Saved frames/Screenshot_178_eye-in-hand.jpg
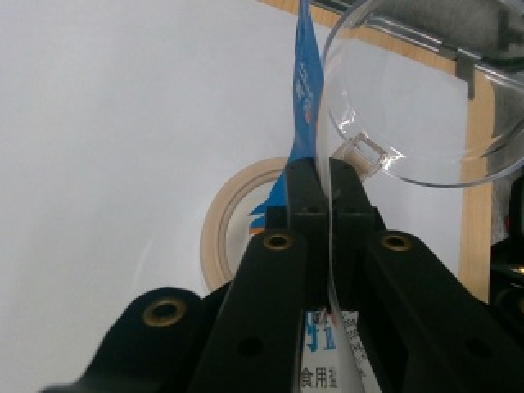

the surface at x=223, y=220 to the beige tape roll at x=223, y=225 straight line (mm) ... 2
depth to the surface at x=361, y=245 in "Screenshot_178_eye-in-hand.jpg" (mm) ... 81
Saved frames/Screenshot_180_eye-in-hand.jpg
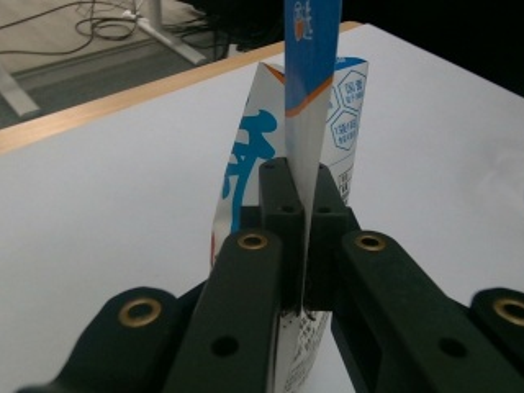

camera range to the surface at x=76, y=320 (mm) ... 191
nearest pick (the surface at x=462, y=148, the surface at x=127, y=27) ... surface at x=462, y=148
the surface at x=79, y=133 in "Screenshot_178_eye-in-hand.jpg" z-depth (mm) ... 243
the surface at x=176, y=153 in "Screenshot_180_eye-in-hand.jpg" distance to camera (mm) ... 292
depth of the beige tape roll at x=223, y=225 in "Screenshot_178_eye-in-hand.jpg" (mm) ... 149
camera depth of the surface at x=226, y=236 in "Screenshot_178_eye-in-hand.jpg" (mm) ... 150
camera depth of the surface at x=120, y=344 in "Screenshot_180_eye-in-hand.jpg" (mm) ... 54
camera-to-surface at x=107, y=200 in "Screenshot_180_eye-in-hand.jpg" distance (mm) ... 248
